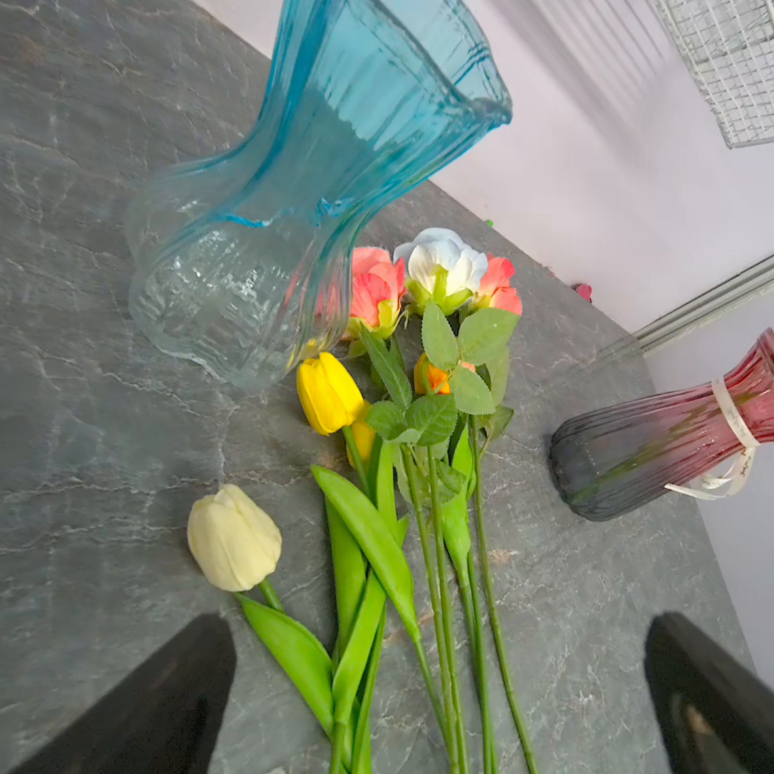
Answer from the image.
The planar move that aligns the end effector with the teal-blue vase at [385, 91] is 0.6 in left and 4.1 in up.
The approach depth from the fingertips to the yellow tulip at [332, 402] is about 6.3 in.
Depth-wise, along the approach, the maroon vase at [638, 445] lies in front of the fingers by 11.0 in.
